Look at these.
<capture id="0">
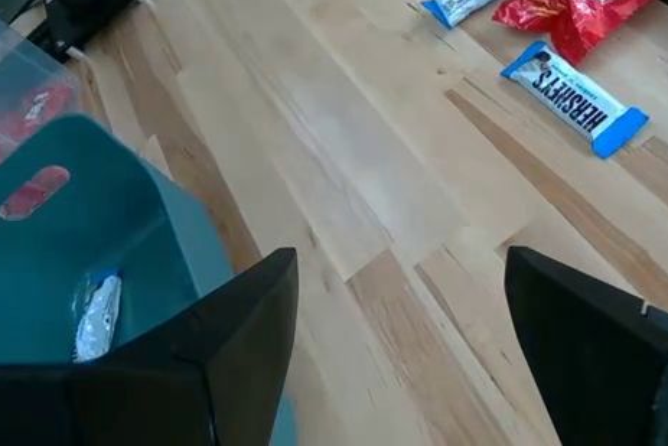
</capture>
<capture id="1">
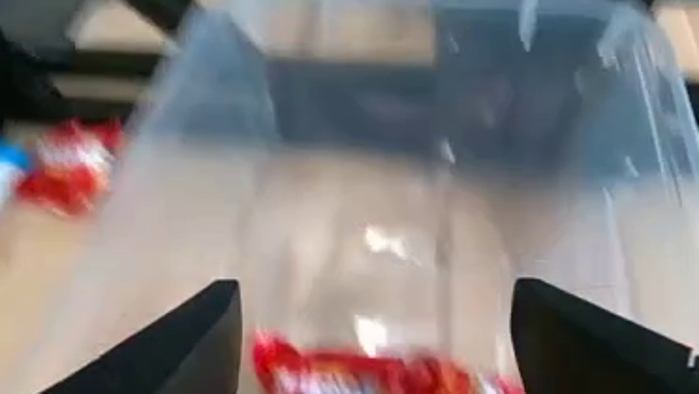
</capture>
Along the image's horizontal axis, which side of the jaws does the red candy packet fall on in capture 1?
Left.
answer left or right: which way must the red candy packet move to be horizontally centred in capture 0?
Left.
